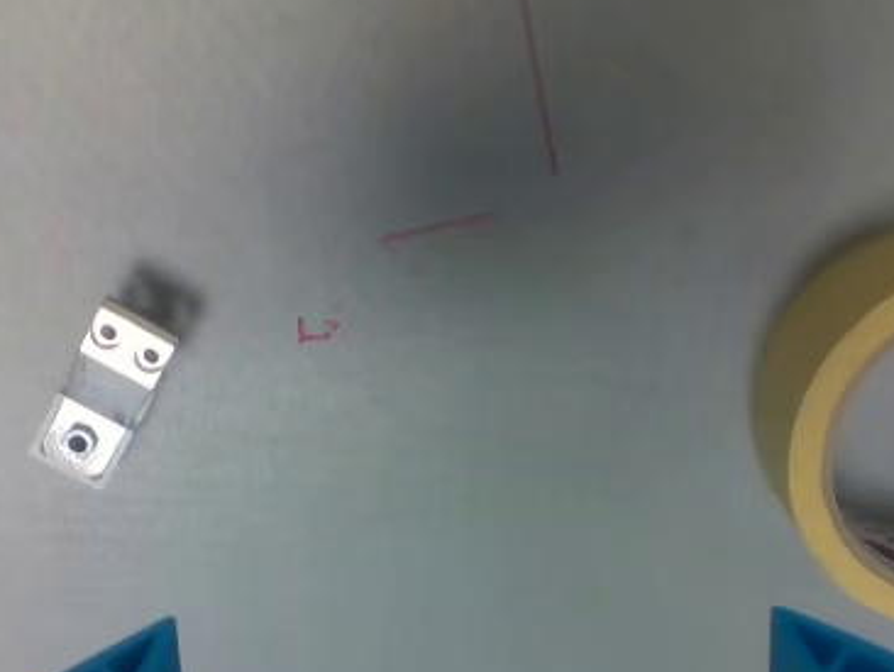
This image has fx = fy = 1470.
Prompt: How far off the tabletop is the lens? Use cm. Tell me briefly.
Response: The camera is at 39.6 cm.

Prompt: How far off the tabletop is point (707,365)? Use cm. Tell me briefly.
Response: It's 0.0 cm up.

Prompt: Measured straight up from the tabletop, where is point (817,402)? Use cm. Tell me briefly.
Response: Its height is 4.5 cm.

